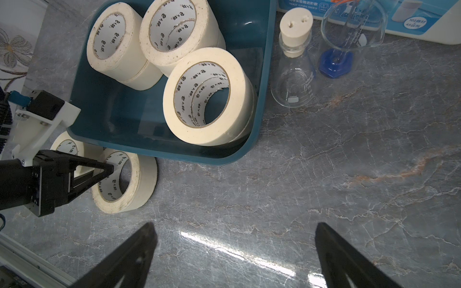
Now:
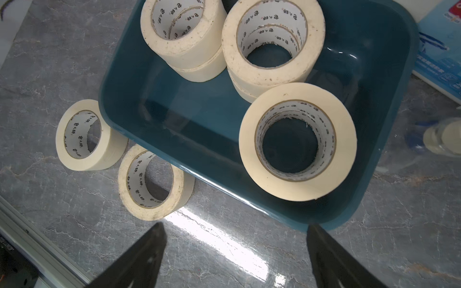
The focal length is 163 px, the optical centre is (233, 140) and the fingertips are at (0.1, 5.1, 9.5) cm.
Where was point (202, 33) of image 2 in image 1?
[126, 43]
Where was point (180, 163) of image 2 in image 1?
[132, 148]
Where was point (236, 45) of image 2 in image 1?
[150, 42]
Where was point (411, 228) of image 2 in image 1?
[343, 145]
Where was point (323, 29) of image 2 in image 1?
[206, 5]
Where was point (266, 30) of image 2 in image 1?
[182, 27]
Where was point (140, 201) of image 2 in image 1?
[110, 199]
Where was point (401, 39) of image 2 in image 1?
out of view
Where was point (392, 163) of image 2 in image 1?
[312, 95]
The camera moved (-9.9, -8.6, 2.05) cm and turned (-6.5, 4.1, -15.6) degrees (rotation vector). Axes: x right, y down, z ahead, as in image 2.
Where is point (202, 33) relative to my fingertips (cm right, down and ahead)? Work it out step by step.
In image 1: (126, 43)
Lens distortion: small
Without the rotation = (126, 43) rotated by (6.5, -4.1, 15.6) degrees = (135, -21)
Disparity in x = 135 − 202 = -67 px
Pixels from centre = 135 − 233 = -98 px
Depth = (focal length × move right − pixels from centre × move ahead) / disparity = (163 × (-9.9) − (-98) × 2.05) / (-67) = (-1613.7 − (-200.9)) / (-67) = -1412.8 / (-67) = 21.1 cm
Right of the camera ≈ -4.0 cm
Down from the camera ≈ -13.0 cm
Offset = (right, down, depth) − fingertips = (-4.0, -13.0, 21.1) − (0.1, 5.1, 9.5) = (-4.1, -18.1, 11.6) cm
Would closing now pinch that exact spot? no
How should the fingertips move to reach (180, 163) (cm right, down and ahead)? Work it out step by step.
In image 1: (132, 148)
Lens distortion: small
Without the rotation = (132, 148) rotated by (6.5, -4.1, 15.6) degrees = (118, 99)
Disparity in y = 99 − 163 = -64 px
Pixels from centre = 99 − 140 = -41 px
Depth = (focal length × move down − pixels from centre × move ahead) / disparity = (163 × (-8.6) − (-41) × 2.05) / (-64) = (-1401.8 − (-84.05)) / (-64) = -1317.75 / (-64) = 20.6 cm
Right of the camera ≈ -6.7 cm
Down from the camera ≈ 2.7 cm
Offset = (right, down, depth) − fingertips = (-6.7, 2.7, 20.6) − (0.1, 5.1, 9.5) = (-6.8, -2.4, 11.1) cm
Would closing now pinch that exact spot? no
